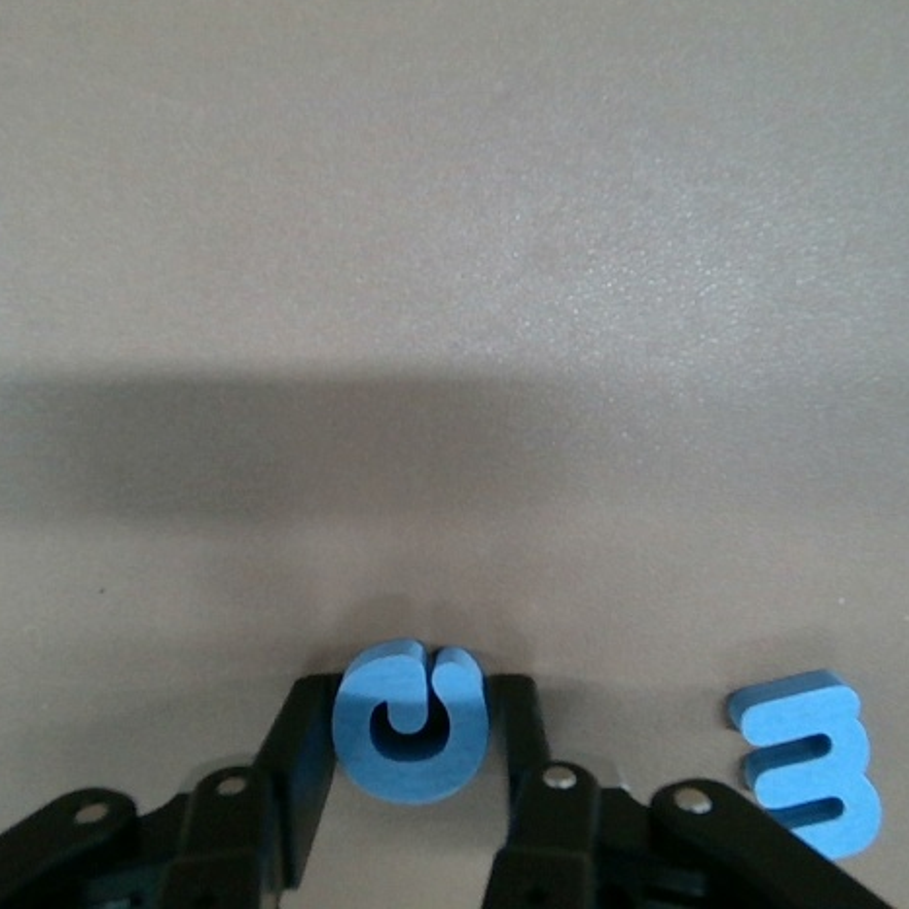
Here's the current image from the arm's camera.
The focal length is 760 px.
Is the breadth of the round blue letter located at (411, 725) smaller than 1.5 cm?
Answer:
No
